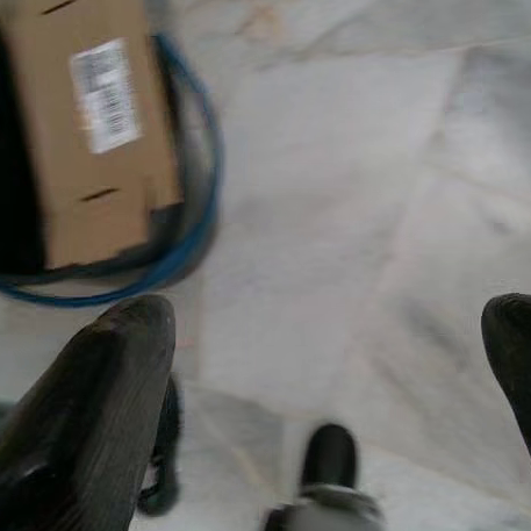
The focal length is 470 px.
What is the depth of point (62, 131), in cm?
40.2
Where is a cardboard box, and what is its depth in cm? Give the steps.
Location: (90, 87)
Endpoints: (27, 136), (166, 110)
Span in the image = √((166 − 27)² + (136 − 110)²) = 141 px
Physical span ≈ 12.6 cm
Distance = focal length × physical span ÷ span in the image = 470 × 12.6 ÷ 141 = 42.0 cm
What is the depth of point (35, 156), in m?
0.41
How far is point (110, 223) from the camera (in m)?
0.39
